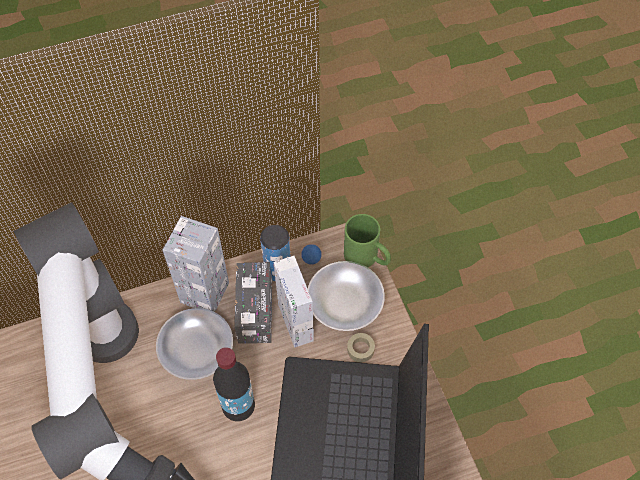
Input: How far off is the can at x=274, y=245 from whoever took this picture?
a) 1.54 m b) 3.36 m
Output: a)
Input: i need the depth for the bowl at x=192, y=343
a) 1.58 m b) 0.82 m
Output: a)
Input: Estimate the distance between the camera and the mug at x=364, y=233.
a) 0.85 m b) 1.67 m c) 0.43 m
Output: b)
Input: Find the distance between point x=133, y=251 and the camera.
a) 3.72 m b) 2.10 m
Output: b)
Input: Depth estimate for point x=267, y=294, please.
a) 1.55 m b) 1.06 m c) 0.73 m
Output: a)
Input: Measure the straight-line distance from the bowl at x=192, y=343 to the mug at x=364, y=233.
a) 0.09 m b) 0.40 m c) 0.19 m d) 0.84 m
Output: b)
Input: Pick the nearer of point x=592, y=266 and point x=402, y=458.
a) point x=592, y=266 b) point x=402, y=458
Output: b)
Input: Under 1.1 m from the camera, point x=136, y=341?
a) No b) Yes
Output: a)
